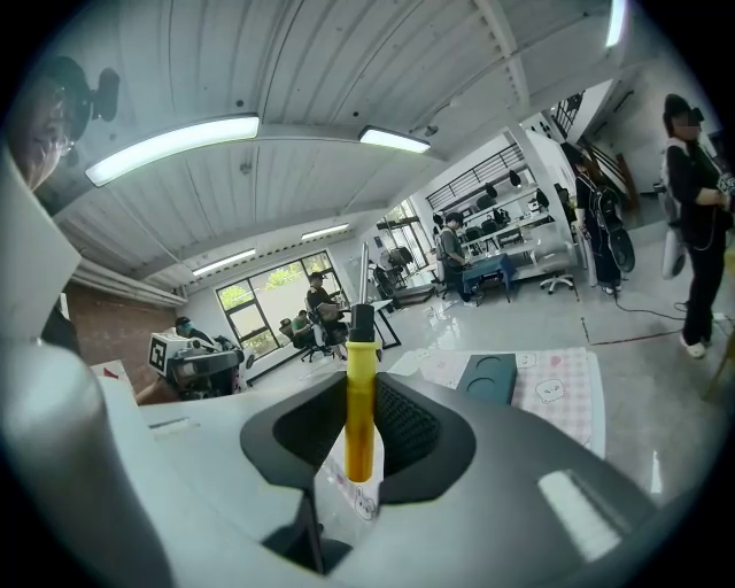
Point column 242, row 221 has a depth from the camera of 2.38 meters.
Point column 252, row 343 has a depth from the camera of 4.54 meters.
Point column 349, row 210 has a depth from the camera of 3.78 meters.
